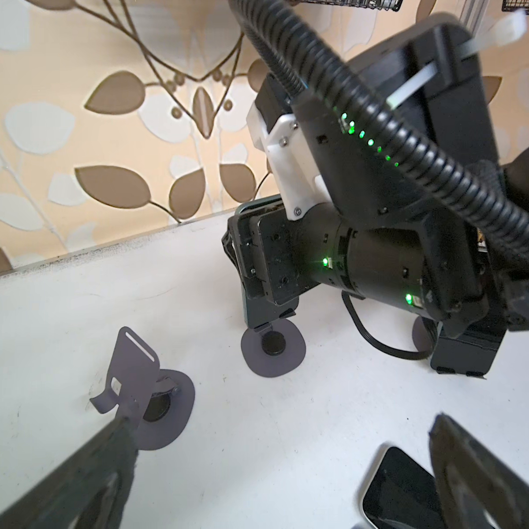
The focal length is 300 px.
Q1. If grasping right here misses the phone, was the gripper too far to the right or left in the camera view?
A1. left

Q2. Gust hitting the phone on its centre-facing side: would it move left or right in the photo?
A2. right

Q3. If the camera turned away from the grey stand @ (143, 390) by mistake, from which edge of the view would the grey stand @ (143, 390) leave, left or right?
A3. left

